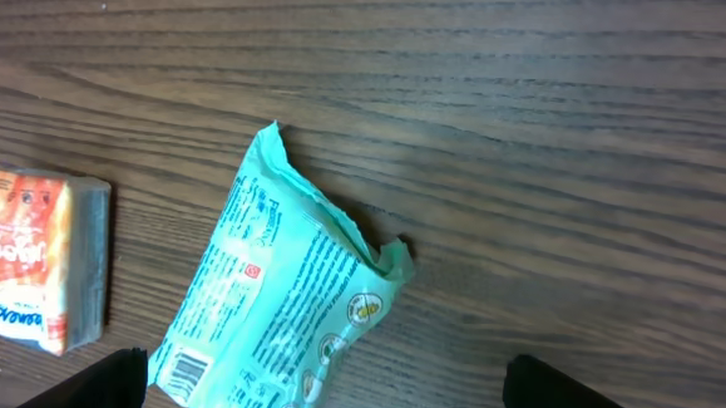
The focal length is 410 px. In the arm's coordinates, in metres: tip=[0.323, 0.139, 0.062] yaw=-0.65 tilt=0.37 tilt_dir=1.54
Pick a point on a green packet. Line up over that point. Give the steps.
Green packet: at (296, 288)
Going straight down, the gripper lands at: (353, 318)
Gap right in the picture ≈ -0.021 m
Gap up in the picture ≈ 0.008 m
Picture right, in the arm's axes = (cos(yaw), sin(yaw)) = (cos(-0.65), sin(-0.65)) = (0.796, -0.605)
Picture up, in the arm's axes = (-sin(yaw), cos(yaw)) = (0.605, 0.796)
Move = gap right * picture right + gap up * picture up = -0.021 * (0.796, -0.605) + 0.008 * (0.605, 0.796) = (-0.012, 0.019) m
Goal = tip + move = (0.323, 0.139) + (-0.012, 0.019) = (0.311, 0.158) m
Distance to move = sqrt((-0.012)^2 + 0.019^2) = 0.022 m
Lined up to begin with (within 0.02 m)? 0.022 >= 0.02, so no
